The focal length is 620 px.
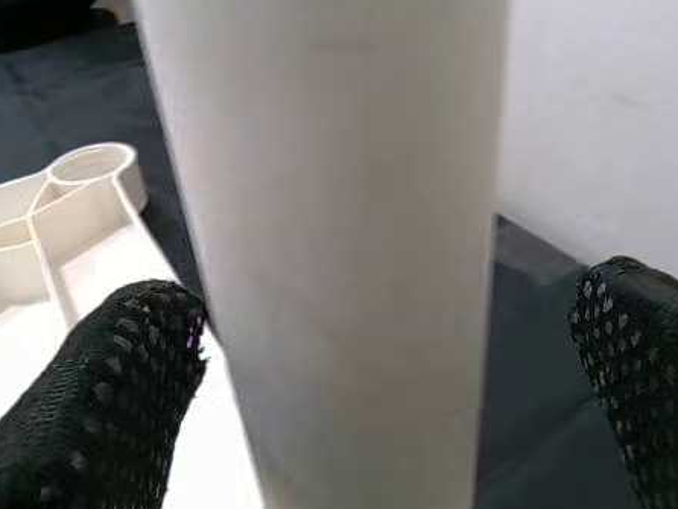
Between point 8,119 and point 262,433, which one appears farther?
point 8,119

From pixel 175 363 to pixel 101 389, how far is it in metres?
0.020

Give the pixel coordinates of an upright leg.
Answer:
(333, 259)

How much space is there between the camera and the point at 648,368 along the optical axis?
0.077 m

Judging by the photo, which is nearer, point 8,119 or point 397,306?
point 397,306

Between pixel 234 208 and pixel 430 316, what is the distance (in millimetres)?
25

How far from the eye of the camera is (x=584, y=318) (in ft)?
0.314

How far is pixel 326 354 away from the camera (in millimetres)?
69

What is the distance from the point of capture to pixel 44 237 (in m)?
0.354

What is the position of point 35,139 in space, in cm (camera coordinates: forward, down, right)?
(52.4, -9.9, -26.0)

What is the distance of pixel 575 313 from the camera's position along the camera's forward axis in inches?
3.90

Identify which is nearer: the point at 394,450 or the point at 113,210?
the point at 394,450

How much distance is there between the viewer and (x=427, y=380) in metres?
0.074

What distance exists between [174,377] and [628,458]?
63 mm

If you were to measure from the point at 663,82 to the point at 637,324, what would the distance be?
8.46 inches

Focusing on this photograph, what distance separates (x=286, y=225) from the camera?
0.062 m

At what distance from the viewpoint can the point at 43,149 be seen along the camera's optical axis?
0.501m

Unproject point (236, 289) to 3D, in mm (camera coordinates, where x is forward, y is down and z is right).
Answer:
(68, 4, -11)
